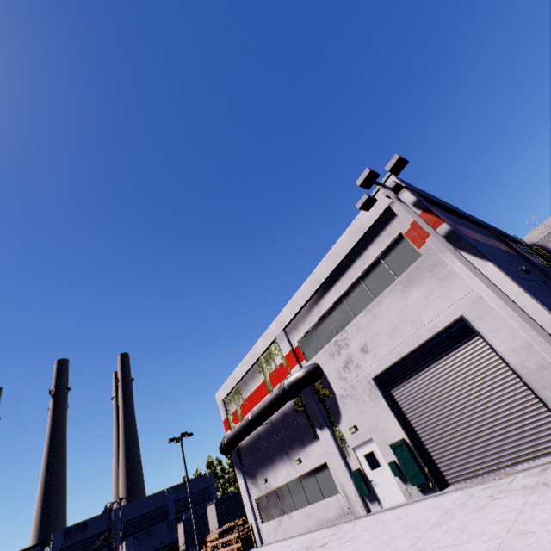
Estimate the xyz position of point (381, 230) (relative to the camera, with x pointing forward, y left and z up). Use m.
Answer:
(13.11, -5.06, 2.15)

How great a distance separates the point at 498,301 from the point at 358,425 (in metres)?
8.45

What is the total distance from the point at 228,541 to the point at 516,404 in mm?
23132

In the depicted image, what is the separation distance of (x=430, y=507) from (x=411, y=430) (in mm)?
3035

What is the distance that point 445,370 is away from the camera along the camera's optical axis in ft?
35.6

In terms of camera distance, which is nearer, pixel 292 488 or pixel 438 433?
pixel 438 433

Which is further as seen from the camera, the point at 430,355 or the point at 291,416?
the point at 291,416

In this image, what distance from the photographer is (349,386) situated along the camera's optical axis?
14.1 m

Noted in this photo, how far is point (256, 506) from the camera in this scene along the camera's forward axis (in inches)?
781

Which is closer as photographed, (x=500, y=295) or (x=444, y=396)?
(x=500, y=295)

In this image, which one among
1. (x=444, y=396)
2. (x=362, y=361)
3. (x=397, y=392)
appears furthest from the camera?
(x=362, y=361)

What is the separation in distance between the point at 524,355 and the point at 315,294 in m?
9.51

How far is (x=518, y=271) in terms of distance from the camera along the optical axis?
12.5 m

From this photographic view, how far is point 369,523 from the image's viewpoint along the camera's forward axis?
34.6ft

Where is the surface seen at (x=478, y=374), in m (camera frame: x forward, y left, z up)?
(9.98, -7.35, -3.57)

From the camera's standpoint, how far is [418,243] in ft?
38.3

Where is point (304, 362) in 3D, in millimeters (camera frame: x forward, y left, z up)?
(16766, -1755, -5265)

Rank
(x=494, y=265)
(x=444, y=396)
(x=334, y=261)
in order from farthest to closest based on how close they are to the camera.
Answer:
1. (x=334, y=261)
2. (x=444, y=396)
3. (x=494, y=265)

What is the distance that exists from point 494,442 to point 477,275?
6.02 m

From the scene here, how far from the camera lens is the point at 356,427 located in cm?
1350

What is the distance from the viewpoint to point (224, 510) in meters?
29.4

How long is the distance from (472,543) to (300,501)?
13807 mm

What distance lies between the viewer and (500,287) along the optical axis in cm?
920
